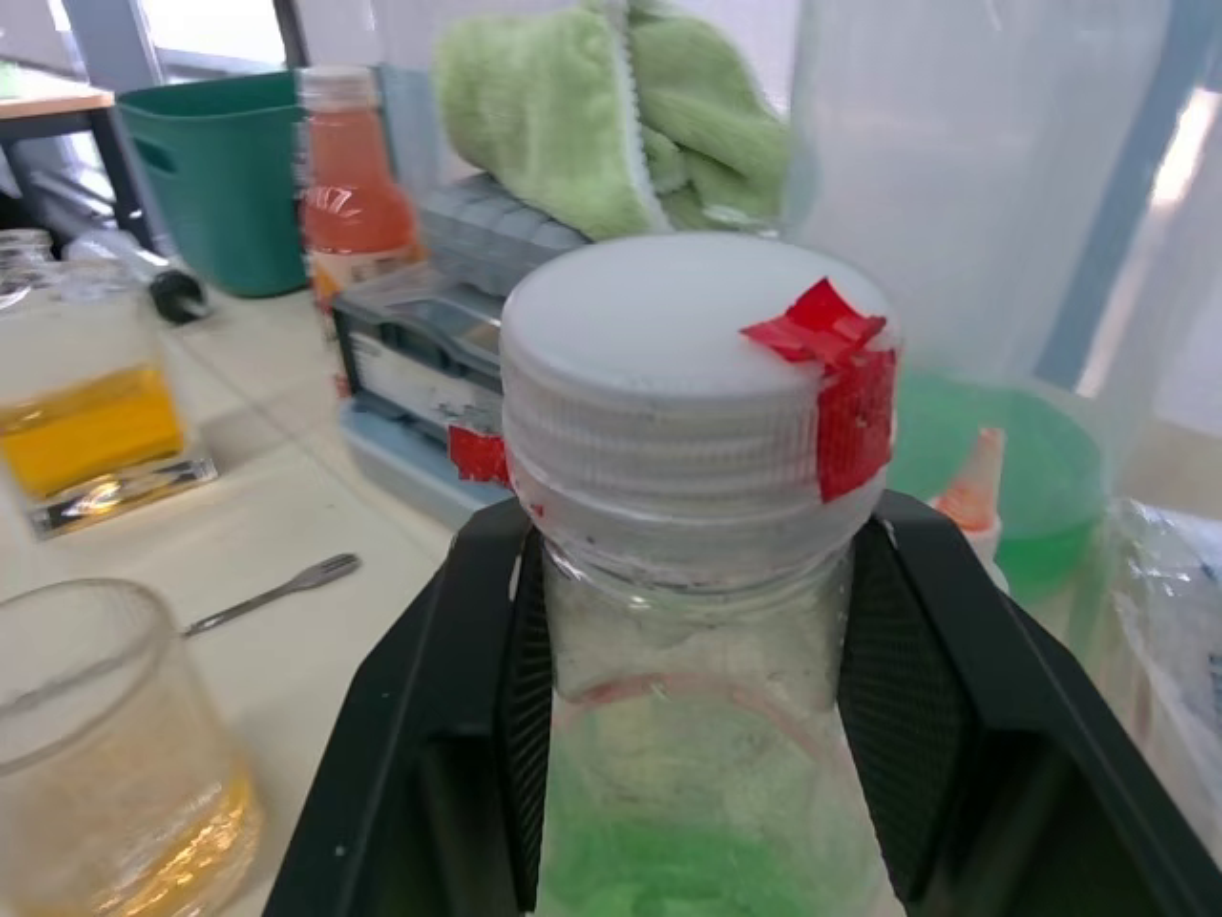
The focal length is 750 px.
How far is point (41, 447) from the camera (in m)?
0.365
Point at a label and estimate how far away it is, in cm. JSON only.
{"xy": [434, 396], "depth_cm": 37.4}
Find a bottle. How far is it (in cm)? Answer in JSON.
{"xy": [358, 220], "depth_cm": 42.2}
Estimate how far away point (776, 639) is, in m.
0.073
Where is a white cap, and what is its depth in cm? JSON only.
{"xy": [663, 444], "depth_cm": 5.8}
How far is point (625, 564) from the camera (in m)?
0.066
